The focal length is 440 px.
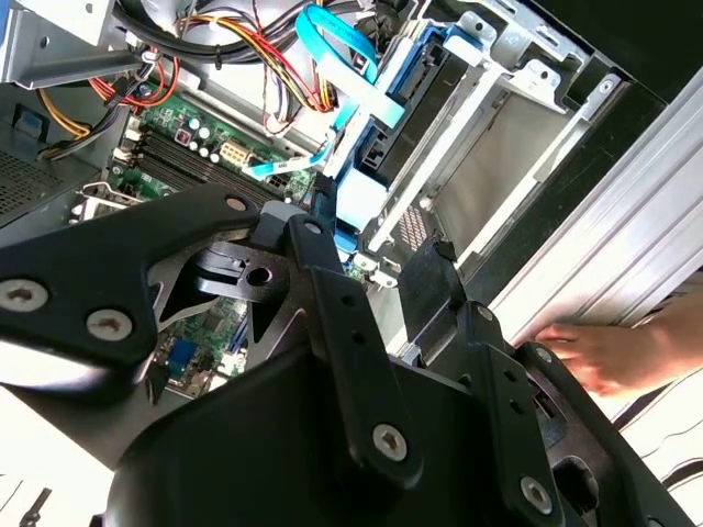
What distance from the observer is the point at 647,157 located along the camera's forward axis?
1.195 ft

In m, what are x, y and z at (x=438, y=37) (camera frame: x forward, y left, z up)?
(0.190, -0.039, 0.098)

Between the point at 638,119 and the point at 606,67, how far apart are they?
26 mm

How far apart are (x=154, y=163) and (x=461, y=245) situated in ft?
0.82

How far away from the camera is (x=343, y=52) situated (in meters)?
0.32

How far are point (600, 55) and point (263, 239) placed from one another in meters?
0.16

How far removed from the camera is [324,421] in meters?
0.07

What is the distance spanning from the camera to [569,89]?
0.18 m

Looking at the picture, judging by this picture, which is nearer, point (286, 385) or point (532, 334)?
point (286, 385)

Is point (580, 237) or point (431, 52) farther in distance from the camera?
point (580, 237)

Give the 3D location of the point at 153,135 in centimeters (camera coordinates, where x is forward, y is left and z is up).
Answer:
(34.1, 15.5, 9.9)

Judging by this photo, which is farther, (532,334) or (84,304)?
(532,334)

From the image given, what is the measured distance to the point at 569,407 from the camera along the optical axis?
0.339 feet

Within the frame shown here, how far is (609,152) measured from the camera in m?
0.19

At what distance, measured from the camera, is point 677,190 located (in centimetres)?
37.6

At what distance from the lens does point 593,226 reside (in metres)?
0.39

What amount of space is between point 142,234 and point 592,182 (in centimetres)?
18.9

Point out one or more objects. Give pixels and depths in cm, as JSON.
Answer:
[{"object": "disk", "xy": [413, 100], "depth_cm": 20.1}]
